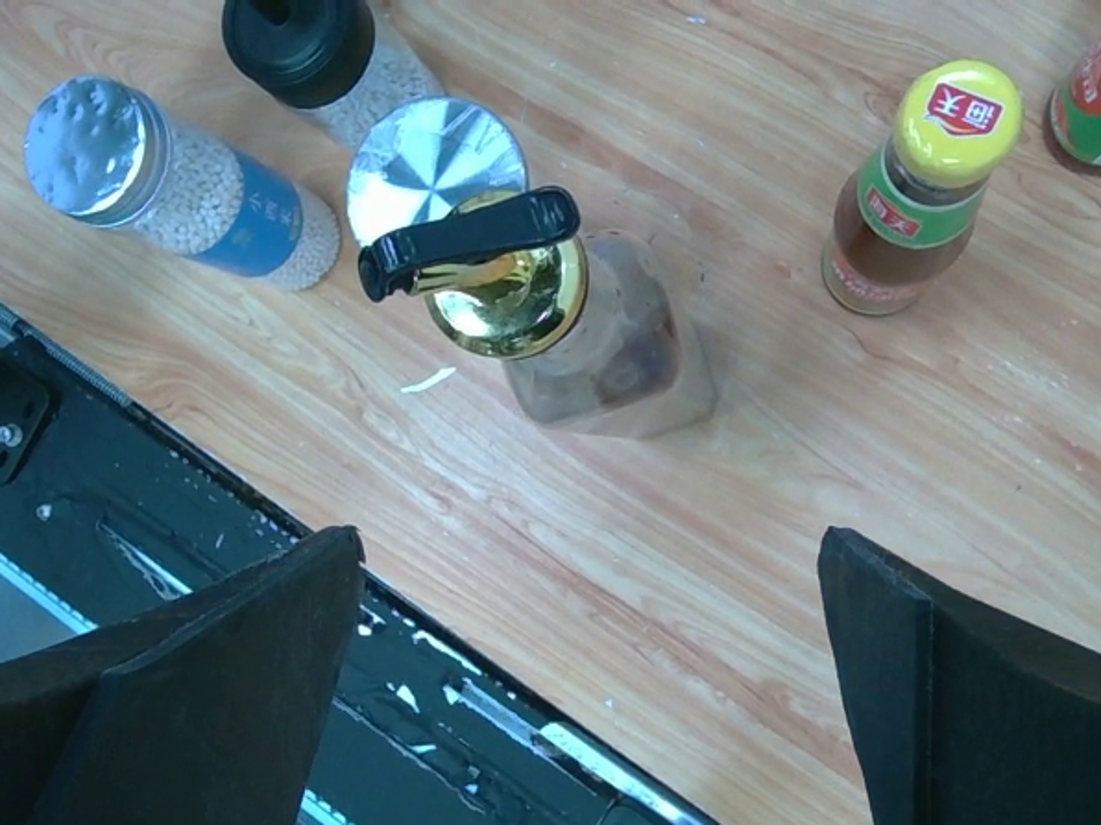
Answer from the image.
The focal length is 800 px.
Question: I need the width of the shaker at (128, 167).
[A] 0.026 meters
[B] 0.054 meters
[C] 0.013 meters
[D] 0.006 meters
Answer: B

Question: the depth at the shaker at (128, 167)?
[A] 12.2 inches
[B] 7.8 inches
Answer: A

